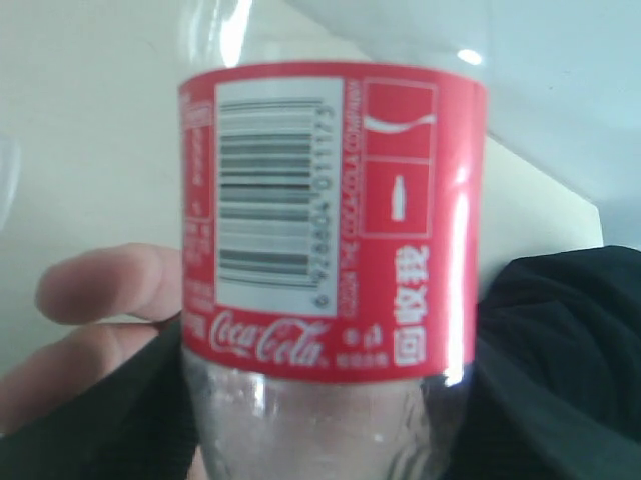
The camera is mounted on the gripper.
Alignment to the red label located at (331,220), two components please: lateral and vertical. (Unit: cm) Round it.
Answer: 0 centimeters to the right / 5 centimeters up
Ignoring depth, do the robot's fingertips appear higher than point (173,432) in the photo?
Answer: yes
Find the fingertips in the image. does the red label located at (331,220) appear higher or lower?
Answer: higher
